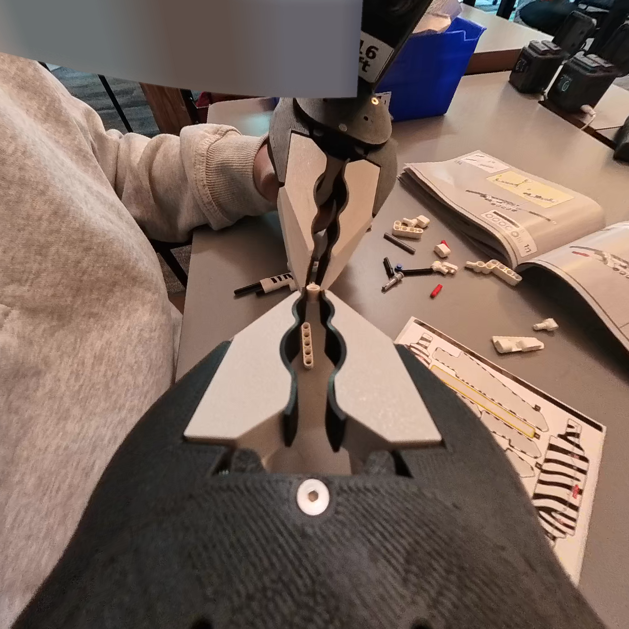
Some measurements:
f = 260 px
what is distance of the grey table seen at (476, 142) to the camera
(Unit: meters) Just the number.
0.396
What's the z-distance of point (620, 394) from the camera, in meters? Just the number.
0.191
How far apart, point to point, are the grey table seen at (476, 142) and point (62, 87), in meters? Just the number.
0.499
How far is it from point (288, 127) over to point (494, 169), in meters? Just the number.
0.302
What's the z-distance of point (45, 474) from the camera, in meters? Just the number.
0.132
